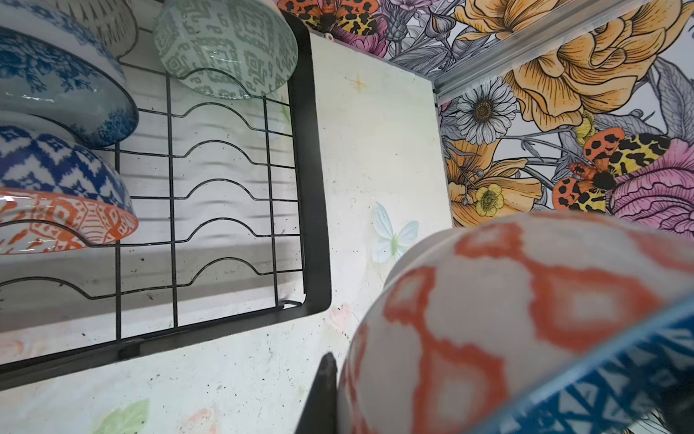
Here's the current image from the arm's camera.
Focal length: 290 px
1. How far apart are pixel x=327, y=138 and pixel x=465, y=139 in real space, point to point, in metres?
0.355 m
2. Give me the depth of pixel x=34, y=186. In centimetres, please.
13.6 cm
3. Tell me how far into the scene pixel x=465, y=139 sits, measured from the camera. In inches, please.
24.1 in
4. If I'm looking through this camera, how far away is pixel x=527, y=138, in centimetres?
51.9 cm
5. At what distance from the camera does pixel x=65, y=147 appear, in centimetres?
15.5 cm
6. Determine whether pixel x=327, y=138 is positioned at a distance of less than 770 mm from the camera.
yep
